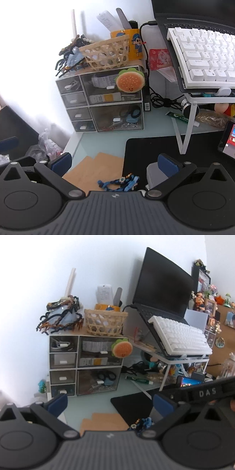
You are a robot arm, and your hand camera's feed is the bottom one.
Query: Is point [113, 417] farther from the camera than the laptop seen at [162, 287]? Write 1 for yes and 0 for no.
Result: 0
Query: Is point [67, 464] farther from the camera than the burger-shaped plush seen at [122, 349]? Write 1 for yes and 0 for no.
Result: 0
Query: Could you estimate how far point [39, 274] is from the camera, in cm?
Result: 33.1cm
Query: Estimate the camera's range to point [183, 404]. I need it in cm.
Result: 8.8cm
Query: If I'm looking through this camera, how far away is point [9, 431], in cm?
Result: 4.2cm
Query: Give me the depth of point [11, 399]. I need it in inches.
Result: 16.1in
